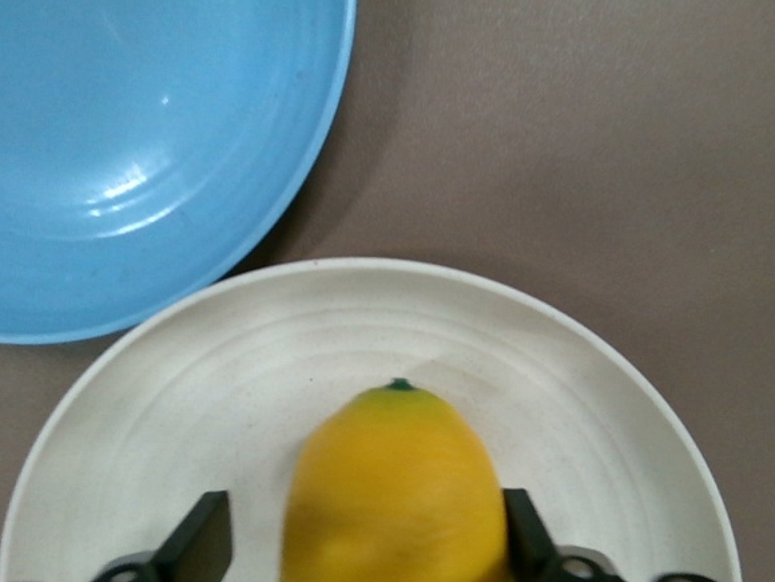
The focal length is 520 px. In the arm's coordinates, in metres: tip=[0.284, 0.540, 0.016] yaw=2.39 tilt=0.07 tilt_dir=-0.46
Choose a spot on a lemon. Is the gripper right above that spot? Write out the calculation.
Lemon: pixel (394, 515)
Going straight down, the gripper lands at: (366, 503)
Offset right in the picture ≈ 0.012 m
Offset up in the picture ≈ 0.018 m (measured parallel to the ground, though from here the point appears below the landing spot)
Picture right, in the arm's axes = (cos(yaw), sin(yaw)) = (cos(2.39), sin(2.39)) = (-0.731, 0.683)
Picture up, in the arm's axes = (-sin(yaw), cos(yaw)) = (-0.683, -0.731)
Move = offset right × picture right + offset up × picture up = 0.012 × (-0.731, 0.683) + 0.018 × (-0.683, -0.731) = (-0.021, -0.005) m
New position = tip + move = (0.284, 0.540) + (-0.021, -0.005) = (0.263, 0.535) m
Distance to move = √((-0.021)² + (-0.005)²) = 0.022 m
Lined up (within 0.02 m)? 0.022 ≥ 0.02, so no
